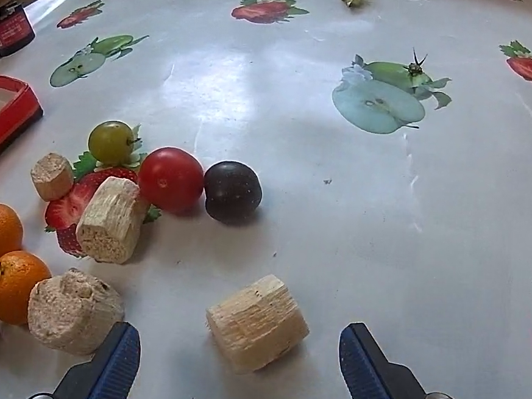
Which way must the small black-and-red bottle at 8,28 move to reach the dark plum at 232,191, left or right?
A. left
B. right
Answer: B
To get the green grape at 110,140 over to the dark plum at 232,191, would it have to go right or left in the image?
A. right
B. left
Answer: A
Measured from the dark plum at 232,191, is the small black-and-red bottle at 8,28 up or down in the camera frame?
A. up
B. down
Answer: A
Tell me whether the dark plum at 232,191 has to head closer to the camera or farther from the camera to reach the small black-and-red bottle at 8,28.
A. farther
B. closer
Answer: A
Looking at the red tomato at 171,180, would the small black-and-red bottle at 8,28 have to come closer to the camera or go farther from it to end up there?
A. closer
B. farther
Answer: A
